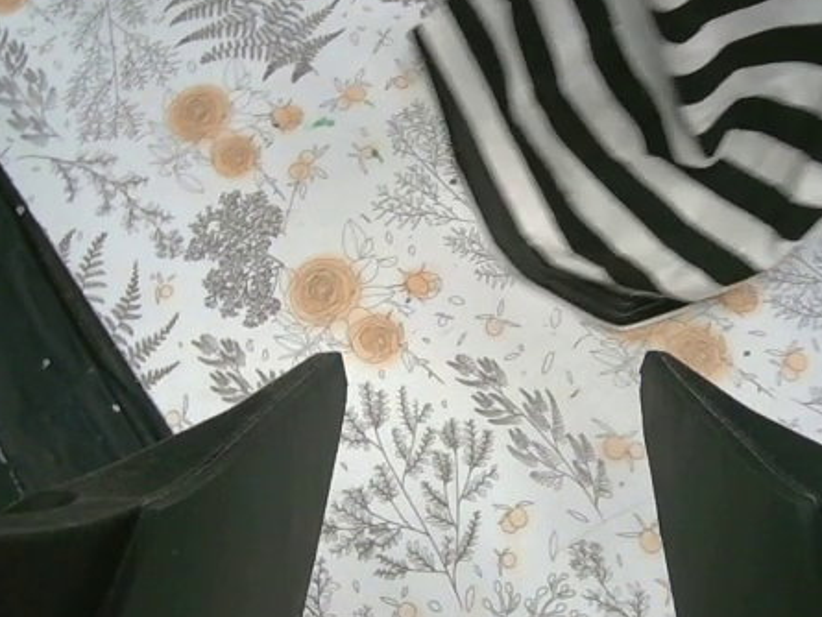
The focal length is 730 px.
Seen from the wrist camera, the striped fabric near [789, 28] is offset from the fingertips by 12.0 cm right.
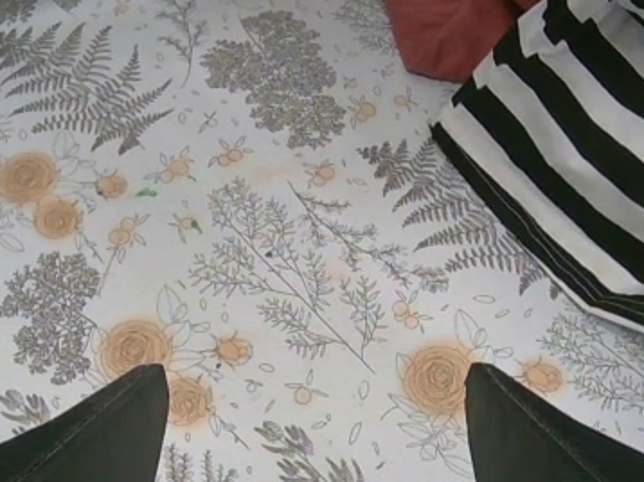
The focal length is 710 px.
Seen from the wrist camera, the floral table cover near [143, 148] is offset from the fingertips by 11.7 cm left.
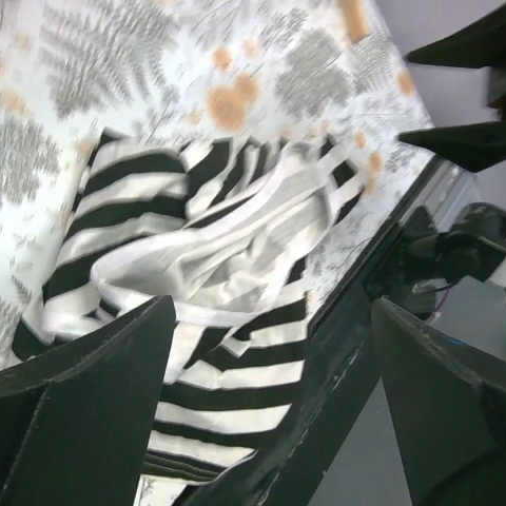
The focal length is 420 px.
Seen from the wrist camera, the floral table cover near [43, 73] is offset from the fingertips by 18.0 cm left.
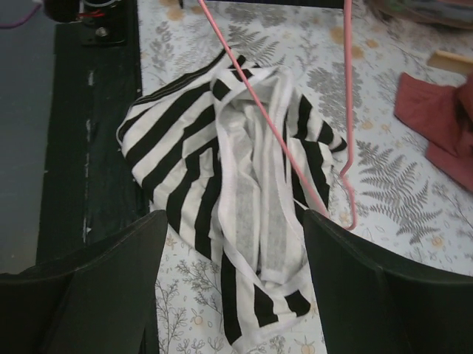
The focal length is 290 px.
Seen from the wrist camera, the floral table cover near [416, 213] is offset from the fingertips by 23.9 cm right.
